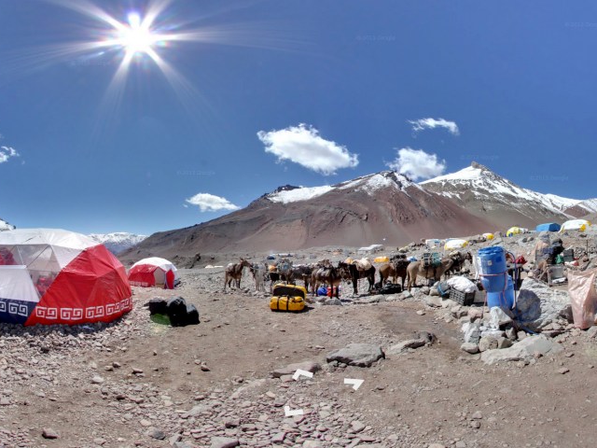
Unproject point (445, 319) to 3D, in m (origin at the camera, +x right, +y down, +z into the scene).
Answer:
(4.11, 2.69, 10.60)

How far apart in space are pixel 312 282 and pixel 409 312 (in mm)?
6447

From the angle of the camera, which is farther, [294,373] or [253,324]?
[253,324]

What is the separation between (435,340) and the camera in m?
8.83

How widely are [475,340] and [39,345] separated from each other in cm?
947

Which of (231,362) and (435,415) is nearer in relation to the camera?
(435,415)

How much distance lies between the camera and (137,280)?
72.2ft

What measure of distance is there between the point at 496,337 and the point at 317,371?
377 cm

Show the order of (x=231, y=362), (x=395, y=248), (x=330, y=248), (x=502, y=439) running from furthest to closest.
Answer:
(x=330, y=248)
(x=395, y=248)
(x=231, y=362)
(x=502, y=439)

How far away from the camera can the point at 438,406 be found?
6001mm

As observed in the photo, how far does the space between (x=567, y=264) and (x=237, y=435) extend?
13.9 m

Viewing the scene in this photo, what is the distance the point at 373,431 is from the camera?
561cm

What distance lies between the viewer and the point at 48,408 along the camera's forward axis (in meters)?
6.16

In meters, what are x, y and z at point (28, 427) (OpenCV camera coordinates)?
(-4.03, 3.05, 5.54)

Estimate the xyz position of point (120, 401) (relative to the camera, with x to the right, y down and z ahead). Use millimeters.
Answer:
(-3234, 3235, 6780)

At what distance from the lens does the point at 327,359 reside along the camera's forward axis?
815cm

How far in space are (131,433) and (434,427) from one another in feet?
15.1

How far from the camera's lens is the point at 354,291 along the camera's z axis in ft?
56.6

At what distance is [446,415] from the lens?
226 inches

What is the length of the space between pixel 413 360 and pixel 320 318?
3.92m

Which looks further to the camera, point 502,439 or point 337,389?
point 337,389

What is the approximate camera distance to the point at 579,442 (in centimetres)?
476

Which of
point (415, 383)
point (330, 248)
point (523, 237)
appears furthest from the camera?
point (330, 248)
